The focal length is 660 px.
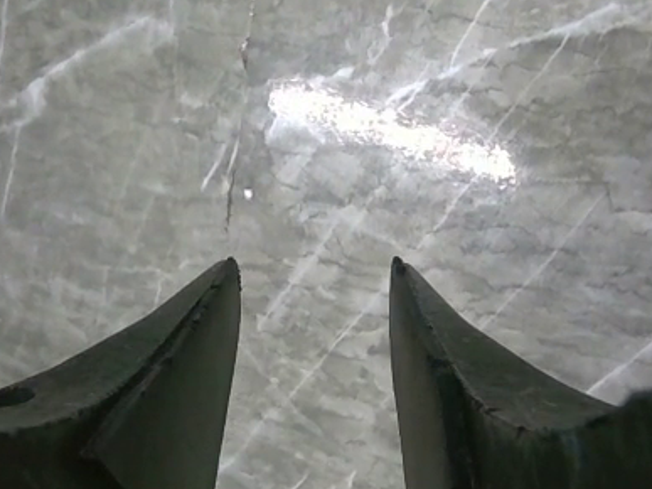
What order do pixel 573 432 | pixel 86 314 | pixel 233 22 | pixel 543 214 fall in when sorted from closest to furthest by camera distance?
1. pixel 573 432
2. pixel 543 214
3. pixel 233 22
4. pixel 86 314

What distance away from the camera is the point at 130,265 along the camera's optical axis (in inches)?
12.26

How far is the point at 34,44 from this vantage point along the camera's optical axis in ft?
0.955

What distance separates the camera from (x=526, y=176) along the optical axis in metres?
0.205

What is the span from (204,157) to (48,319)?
6.21 inches

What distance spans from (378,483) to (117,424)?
0.231 metres

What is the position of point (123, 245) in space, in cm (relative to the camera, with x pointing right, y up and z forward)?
(-9.4, 0.0, 30.9)

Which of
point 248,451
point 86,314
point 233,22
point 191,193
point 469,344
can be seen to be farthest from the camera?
point 86,314

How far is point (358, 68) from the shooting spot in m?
0.219

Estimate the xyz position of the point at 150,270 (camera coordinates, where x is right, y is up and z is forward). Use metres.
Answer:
(-0.080, -0.012, 0.305)

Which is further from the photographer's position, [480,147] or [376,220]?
[376,220]

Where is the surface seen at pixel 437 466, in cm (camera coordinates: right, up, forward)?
(1.3, -2.5, 7.6)

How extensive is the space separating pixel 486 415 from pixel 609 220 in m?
0.150

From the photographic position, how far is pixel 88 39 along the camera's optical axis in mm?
274

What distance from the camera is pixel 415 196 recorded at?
0.742 ft

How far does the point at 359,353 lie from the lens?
0.860 ft

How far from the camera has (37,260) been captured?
1.137ft

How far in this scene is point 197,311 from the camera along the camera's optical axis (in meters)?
0.111

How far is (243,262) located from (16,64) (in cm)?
14.5

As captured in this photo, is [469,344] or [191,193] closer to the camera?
[469,344]

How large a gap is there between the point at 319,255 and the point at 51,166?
0.485 ft

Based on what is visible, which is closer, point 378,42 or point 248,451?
point 378,42
